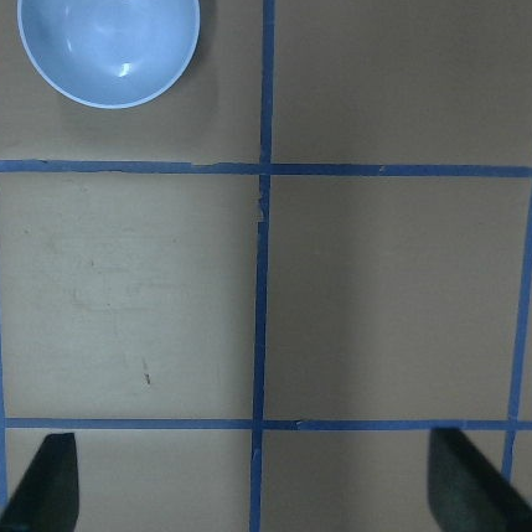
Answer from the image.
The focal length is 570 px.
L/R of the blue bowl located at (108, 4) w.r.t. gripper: left
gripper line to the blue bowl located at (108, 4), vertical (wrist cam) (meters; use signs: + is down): -0.210
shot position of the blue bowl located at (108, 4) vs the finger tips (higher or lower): higher
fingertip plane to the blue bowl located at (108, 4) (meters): 0.332
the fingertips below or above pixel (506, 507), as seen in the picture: above
